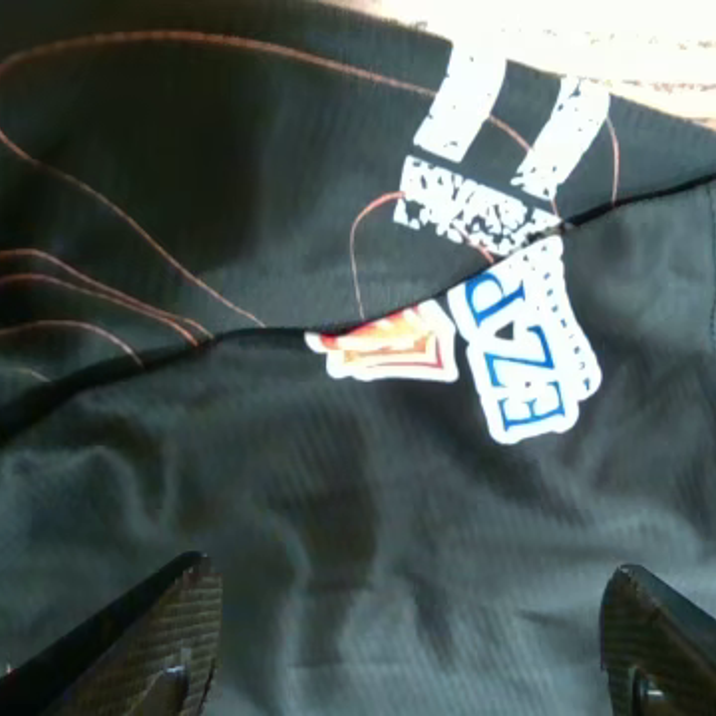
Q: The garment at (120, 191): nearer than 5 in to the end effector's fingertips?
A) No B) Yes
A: B)
